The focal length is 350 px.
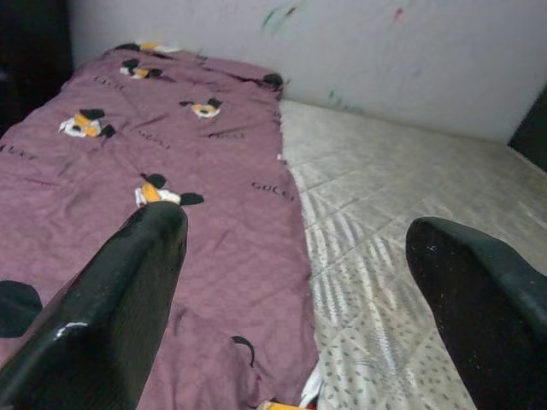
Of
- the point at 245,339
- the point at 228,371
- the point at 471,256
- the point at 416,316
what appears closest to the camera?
the point at 471,256

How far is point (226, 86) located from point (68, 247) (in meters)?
0.828

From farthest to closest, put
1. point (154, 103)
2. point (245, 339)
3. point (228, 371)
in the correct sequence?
1. point (154, 103)
2. point (245, 339)
3. point (228, 371)

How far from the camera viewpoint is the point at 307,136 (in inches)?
44.41

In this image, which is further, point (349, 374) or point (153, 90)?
point (153, 90)

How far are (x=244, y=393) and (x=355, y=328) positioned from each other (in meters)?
0.222

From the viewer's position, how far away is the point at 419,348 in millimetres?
531

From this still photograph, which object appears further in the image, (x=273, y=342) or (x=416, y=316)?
(x=416, y=316)

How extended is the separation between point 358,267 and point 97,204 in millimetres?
483

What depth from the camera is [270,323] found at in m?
0.476

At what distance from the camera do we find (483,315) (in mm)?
69

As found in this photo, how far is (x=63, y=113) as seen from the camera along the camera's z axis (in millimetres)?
833

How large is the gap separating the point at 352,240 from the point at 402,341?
0.233 meters

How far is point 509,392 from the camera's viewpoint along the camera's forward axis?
0.063m

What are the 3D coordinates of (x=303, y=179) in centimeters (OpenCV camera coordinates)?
(7.2, -6.3, 88.4)

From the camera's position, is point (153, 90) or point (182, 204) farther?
point (153, 90)

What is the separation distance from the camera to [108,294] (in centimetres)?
6.0

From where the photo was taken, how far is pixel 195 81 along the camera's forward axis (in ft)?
3.802

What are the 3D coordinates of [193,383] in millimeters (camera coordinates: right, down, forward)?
(-81, 177, 343)

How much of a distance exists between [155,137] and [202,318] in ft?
1.734

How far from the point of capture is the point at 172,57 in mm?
1209

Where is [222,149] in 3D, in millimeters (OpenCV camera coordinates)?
(-130, -138, 864)

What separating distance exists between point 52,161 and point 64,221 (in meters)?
0.198
